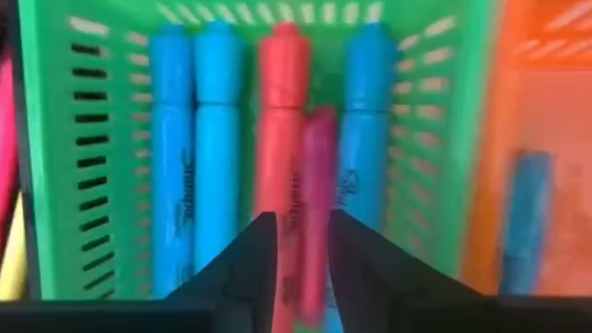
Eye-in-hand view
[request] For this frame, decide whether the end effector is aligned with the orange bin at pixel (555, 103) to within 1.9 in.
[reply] no
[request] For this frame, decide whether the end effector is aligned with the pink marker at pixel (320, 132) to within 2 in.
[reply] yes
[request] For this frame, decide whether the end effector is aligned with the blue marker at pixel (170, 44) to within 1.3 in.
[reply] no
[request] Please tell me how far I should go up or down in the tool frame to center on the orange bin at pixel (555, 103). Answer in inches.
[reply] 1.3 up
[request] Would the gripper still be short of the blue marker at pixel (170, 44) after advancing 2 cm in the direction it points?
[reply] yes
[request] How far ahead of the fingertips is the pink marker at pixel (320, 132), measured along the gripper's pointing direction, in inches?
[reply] 1.1
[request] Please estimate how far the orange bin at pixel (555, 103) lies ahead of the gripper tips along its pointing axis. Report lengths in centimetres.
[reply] 2.4
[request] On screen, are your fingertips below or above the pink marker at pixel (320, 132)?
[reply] below
